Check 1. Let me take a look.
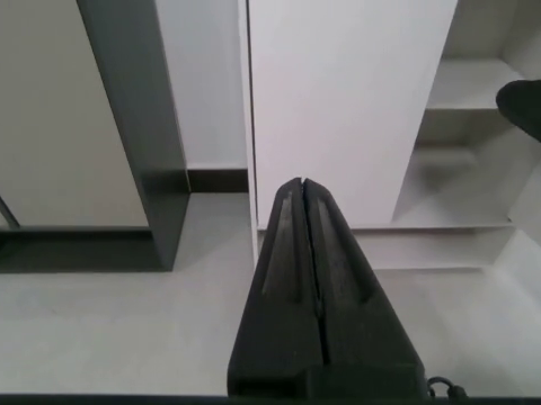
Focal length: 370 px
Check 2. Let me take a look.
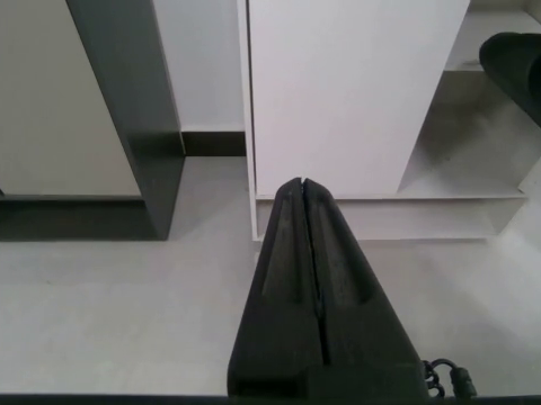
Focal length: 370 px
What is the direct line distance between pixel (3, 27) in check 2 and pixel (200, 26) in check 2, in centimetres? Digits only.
29.8
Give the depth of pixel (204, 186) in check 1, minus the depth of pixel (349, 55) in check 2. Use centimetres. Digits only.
43.2
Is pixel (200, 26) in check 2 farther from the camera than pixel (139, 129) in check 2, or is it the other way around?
pixel (200, 26) in check 2
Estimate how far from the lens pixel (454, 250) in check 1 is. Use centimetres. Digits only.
66.0
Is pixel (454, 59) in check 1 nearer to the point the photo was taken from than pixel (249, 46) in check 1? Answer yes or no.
no
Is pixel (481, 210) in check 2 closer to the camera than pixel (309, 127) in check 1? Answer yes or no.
no
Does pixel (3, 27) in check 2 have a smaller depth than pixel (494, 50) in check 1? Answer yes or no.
yes
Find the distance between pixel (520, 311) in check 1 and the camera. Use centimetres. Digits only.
60.2
